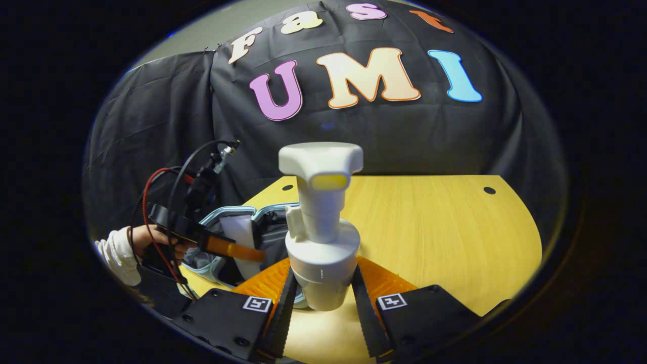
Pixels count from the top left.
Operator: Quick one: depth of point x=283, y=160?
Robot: ~0.077m.
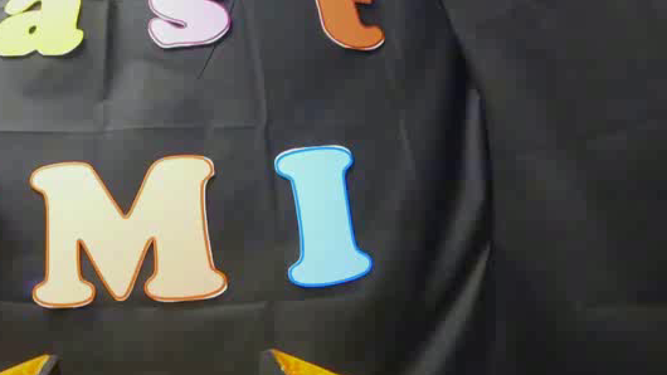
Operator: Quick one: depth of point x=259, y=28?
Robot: ~0.898m.
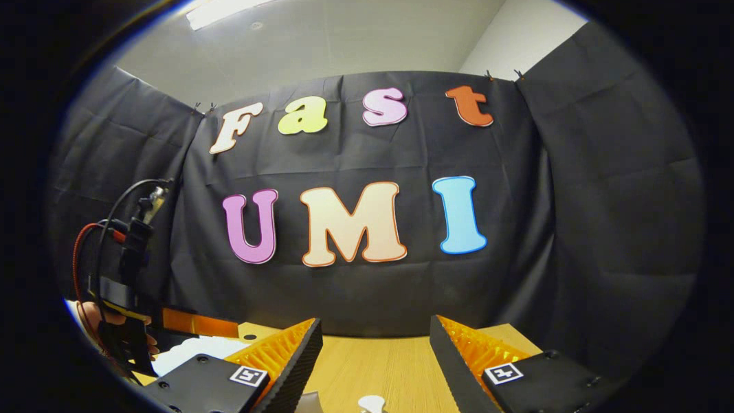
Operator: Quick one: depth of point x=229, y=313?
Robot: ~0.755m.
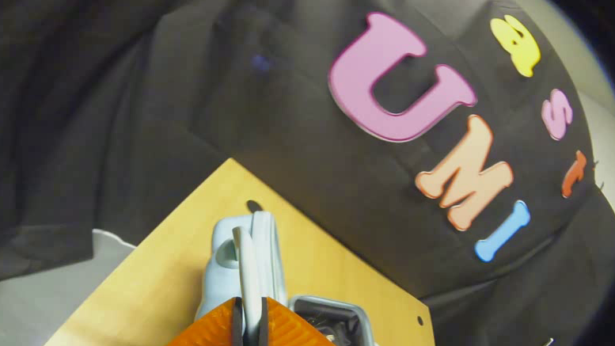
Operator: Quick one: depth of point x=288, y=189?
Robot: ~0.755m.
